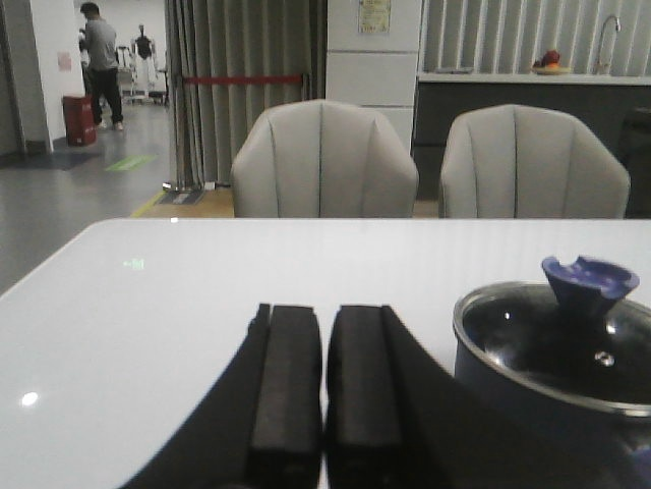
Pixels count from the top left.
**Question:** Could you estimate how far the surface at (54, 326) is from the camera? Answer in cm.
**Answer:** Roughly 52.4 centimeters from the viewpoint.

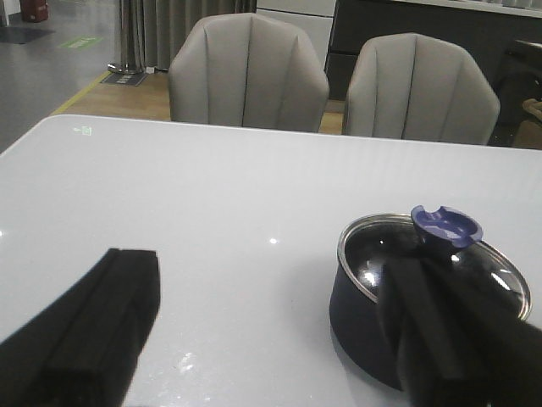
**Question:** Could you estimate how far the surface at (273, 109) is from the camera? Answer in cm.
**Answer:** Roughly 134.3 centimeters from the viewpoint.

